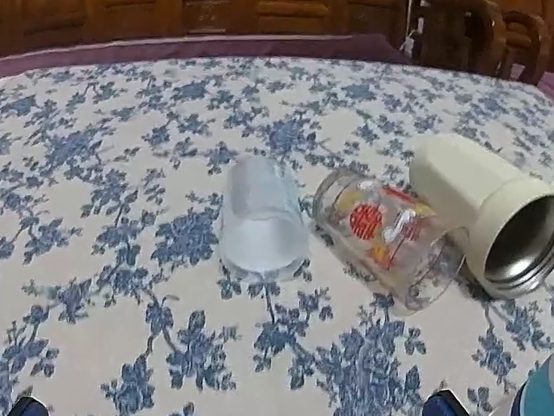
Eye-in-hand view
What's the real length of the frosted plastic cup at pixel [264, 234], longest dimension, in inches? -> 3.6 in.
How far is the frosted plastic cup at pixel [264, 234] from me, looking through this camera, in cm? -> Estimated at 31.5 cm.
